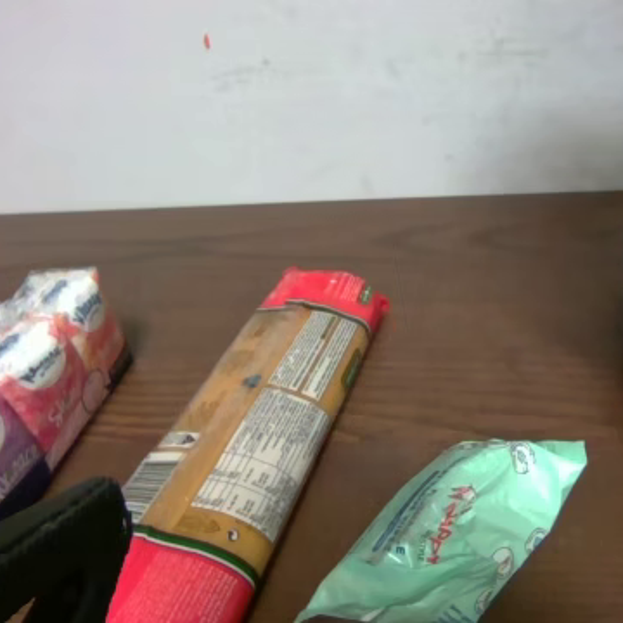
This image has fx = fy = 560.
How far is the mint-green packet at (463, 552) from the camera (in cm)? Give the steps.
Physical size ≈ 5.6 cm
Edge pixels: (396, 496), (502, 584)
Apparent size = √((502 - 396)² + (584 - 496)²) = 138 px
Depth = focal length · physical size / apparent size = 560 · 5.6 / 138 = 22.7 cm
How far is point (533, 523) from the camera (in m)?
0.244
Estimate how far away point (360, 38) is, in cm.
52.6
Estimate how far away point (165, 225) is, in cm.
59.1
